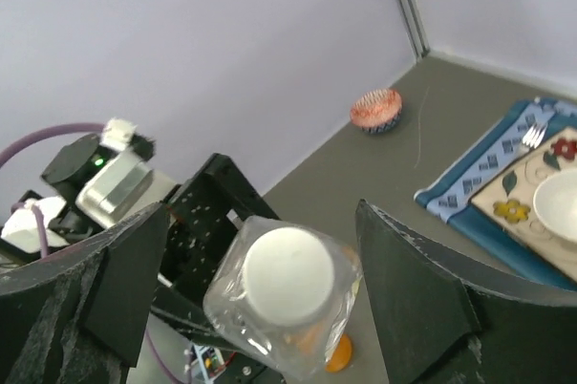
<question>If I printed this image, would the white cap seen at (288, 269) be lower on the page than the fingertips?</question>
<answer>Yes.</answer>
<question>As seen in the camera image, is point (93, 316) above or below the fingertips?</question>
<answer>Below.</answer>
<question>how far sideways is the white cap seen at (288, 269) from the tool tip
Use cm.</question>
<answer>1.1 centimetres to the right.</answer>
